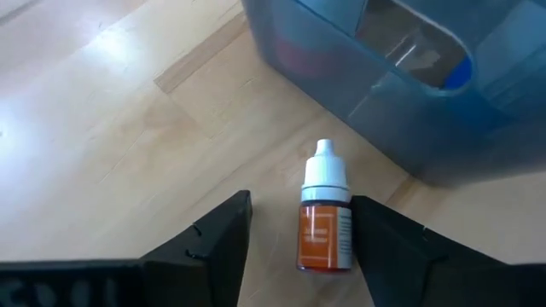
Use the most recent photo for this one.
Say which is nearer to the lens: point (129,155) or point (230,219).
point (230,219)
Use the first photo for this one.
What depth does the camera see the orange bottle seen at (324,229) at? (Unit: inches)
3.7 in
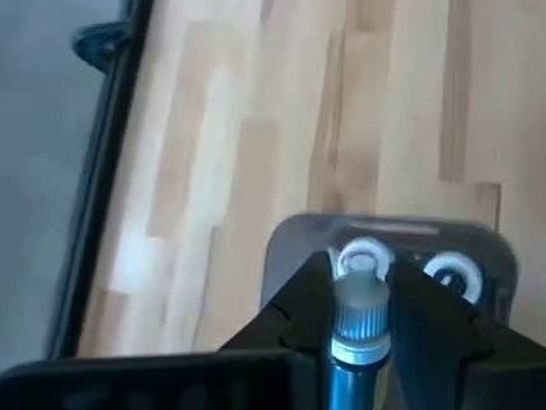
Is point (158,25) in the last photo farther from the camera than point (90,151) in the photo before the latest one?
yes
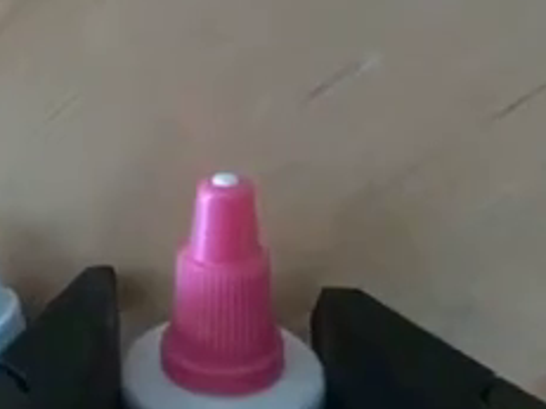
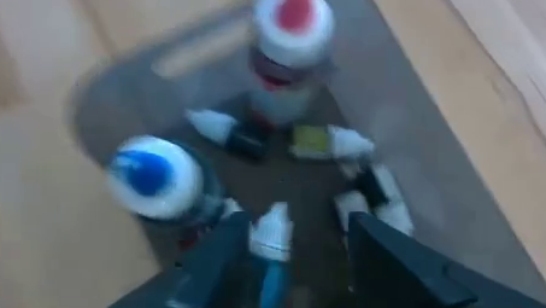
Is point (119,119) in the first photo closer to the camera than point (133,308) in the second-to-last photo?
no
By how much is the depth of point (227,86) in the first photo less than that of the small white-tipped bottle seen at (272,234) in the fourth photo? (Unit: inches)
3.0 in
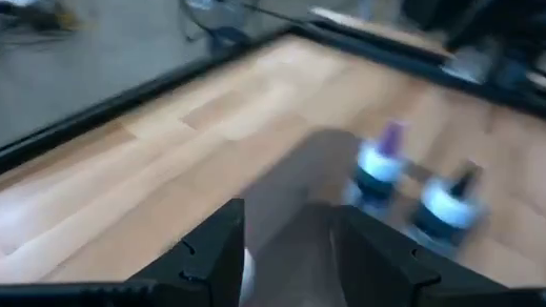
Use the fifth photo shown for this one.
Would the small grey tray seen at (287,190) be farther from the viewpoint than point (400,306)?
yes
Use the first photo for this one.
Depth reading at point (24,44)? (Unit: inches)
5.8 in
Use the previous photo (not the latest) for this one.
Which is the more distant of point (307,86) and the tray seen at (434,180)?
the tray seen at (434,180)
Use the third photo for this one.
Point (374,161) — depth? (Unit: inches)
4.6 in
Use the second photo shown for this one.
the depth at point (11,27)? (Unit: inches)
95.7 in
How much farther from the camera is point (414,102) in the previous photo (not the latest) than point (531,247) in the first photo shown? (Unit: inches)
5.8 in
